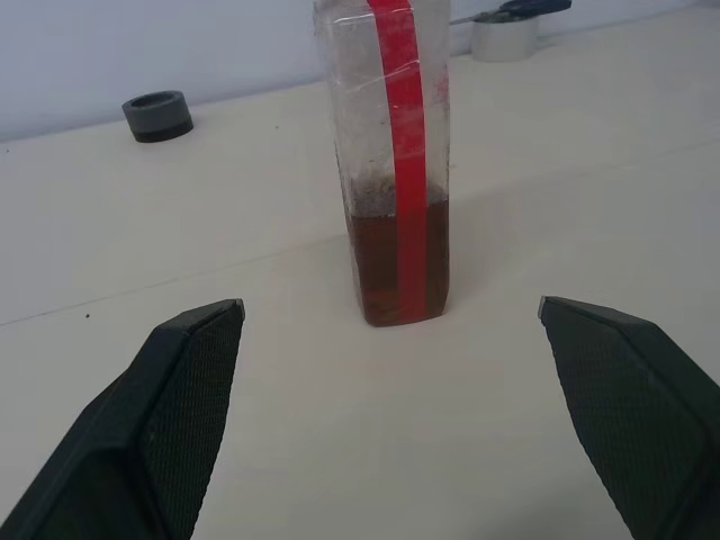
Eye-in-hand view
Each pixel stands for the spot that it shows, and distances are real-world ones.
### Determine the distance from pixel (444, 147) to pixel (165, 363).
136 mm.

### Pixel (444, 147) or pixel (617, 331): which one is nearer the camera?
Pixel (617, 331).

### What is the distance between the camera and pixel (165, 363)?
68 mm.

### Is the distance from the camera to pixel (29, 341) smaller than the distance from the camera to pixel (419, 367)? (yes/no)
No.

### When you look at this photo, can you tell me which of the two, pixel (376, 204) or pixel (618, 468), is positioned farther away from the camera that took it?
Pixel (376, 204).

### If I drew a straight line from pixel (618, 468) to pixel (29, 341), how long would it be?
271 mm.

### How much distance lies between pixel (376, 204) and pixel (419, 367), point to point?
71 mm.

